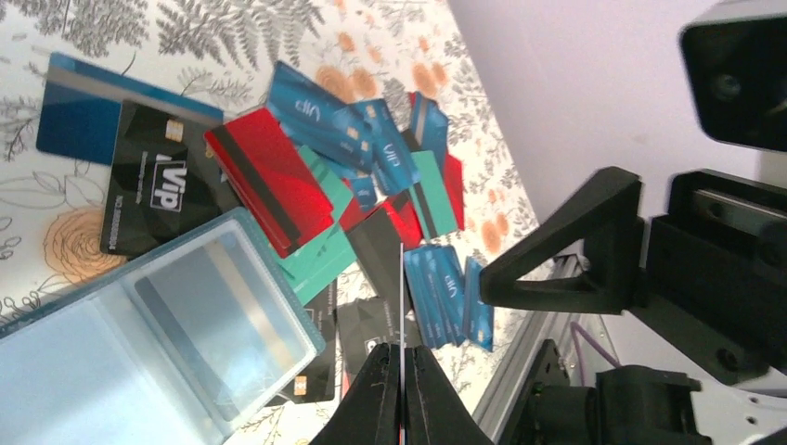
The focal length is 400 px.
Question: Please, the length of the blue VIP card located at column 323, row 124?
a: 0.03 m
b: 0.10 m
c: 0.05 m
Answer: b: 0.10 m

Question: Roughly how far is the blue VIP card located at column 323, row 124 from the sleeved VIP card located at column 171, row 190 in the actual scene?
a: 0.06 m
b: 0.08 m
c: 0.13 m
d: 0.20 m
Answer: c: 0.13 m

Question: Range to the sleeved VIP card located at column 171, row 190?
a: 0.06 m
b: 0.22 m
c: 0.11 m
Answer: b: 0.22 m

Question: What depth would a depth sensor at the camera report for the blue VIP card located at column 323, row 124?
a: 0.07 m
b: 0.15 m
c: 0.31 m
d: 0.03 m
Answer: c: 0.31 m

